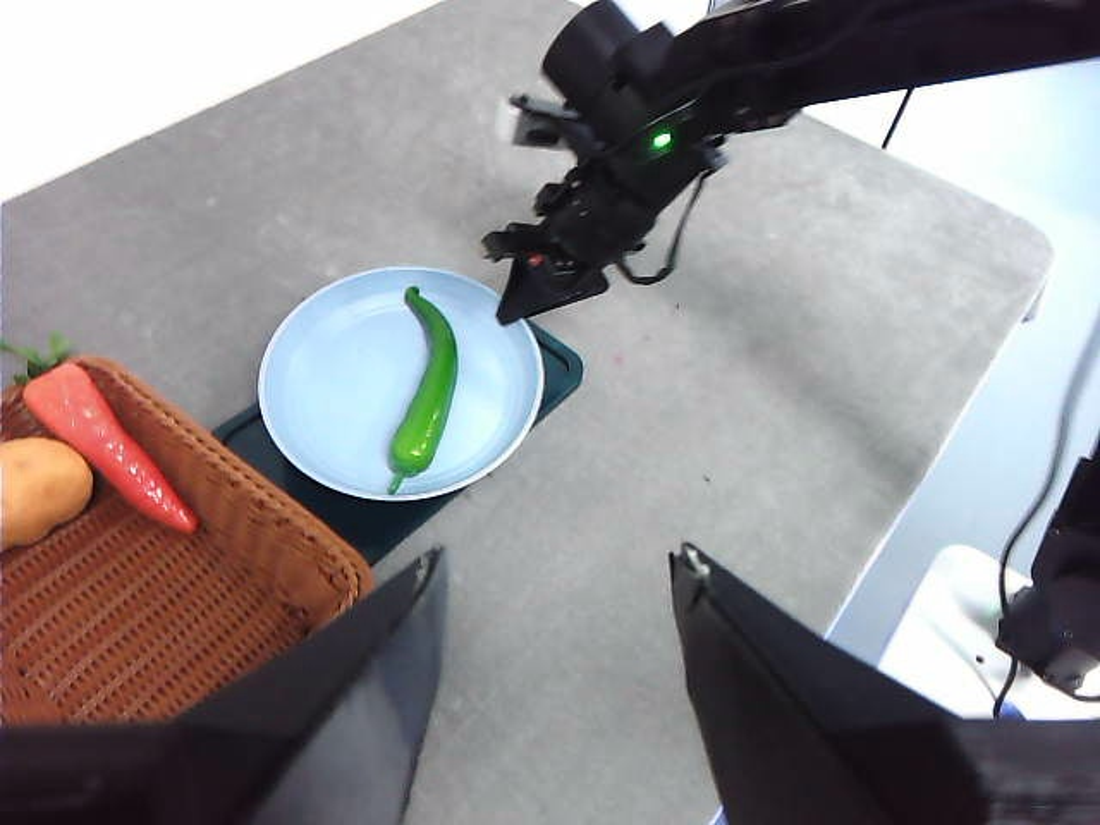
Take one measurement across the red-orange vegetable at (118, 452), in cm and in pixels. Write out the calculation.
Actual size ~ 13.8 cm
Opposite edges: (41, 375), (194, 528)
Apparent size = sqrt((194 - 41)**2 + (528 - 375)**2) = 216 px
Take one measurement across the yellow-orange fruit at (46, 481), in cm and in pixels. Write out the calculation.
Actual size ~ 6.1 cm
Opposite edges: (46, 437), (46, 535)
Apparent size = 535 - 437 = 98 px
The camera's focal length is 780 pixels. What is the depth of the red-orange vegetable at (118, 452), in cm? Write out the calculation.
Distance = focal length * actual size / apparent size = 780 * 13.8 / 216 = 49.8 cm
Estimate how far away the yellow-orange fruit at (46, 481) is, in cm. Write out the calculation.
Distance = focal length * actual size / apparent size = 780 * 6.1 / 98 = 48.6 cm
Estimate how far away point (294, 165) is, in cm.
78.3
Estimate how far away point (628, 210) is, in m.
0.497
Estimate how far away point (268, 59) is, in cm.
84.6
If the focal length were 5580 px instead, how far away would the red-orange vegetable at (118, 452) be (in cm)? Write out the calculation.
Distance = focal length * actual size / apparent size = 5580 * 13.8 / 216 = 356.5 cm
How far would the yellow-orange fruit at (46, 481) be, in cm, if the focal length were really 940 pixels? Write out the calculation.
Distance = focal length * actual size / apparent size = 940 * 6.1 / 98 = 58.5 cm
